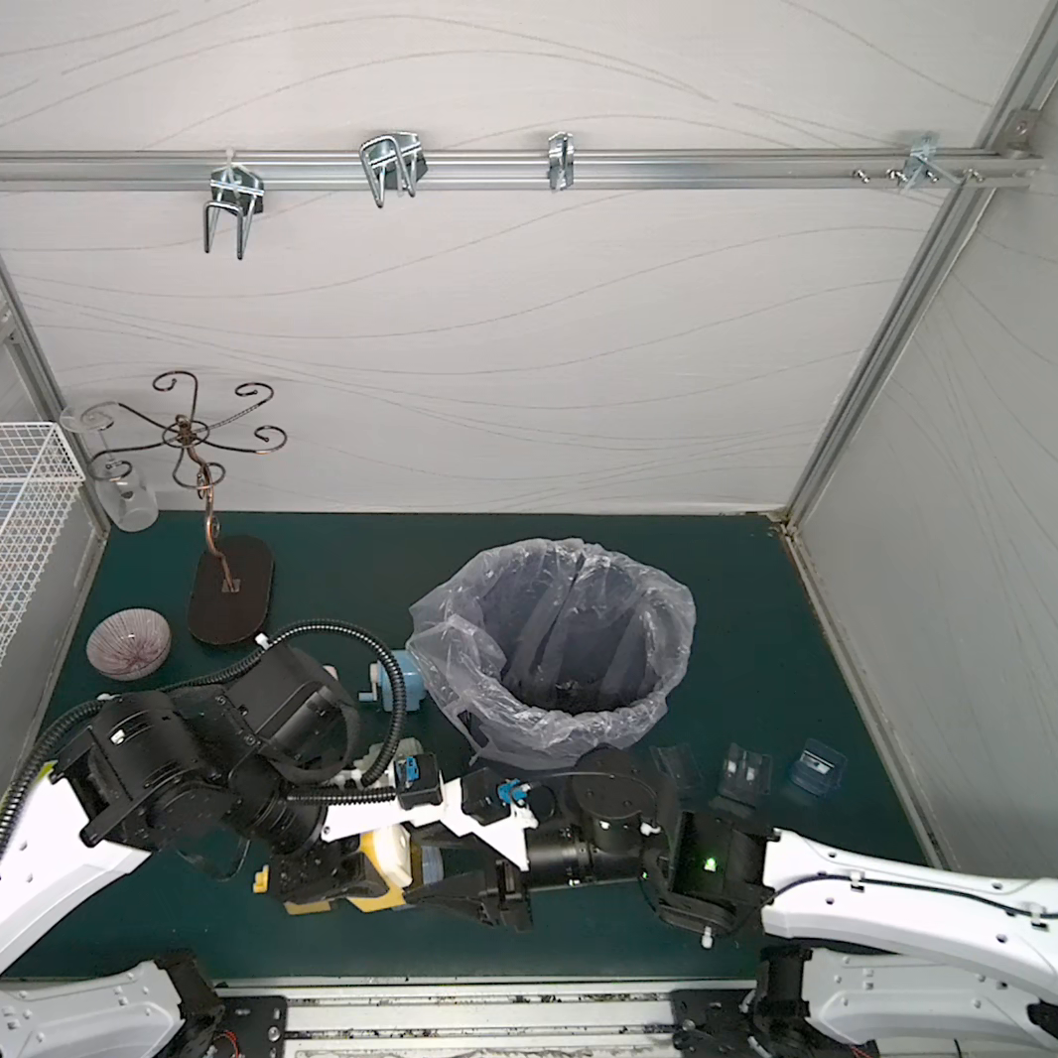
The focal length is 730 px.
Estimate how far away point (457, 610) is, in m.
0.74
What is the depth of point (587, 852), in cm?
57.1
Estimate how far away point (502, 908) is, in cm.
56.5
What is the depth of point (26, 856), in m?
0.40
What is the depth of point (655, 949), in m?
0.81
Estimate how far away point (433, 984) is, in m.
0.78
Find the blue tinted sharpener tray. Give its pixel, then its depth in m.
(818, 761), 0.949 m
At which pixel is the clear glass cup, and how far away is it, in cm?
(120, 491), 98.7 cm
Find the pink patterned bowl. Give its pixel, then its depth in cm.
(126, 643), 104.7 cm
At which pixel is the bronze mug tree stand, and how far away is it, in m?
(233, 578), 1.113 m
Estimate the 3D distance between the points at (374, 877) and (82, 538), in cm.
90.2
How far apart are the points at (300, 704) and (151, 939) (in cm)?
49.8
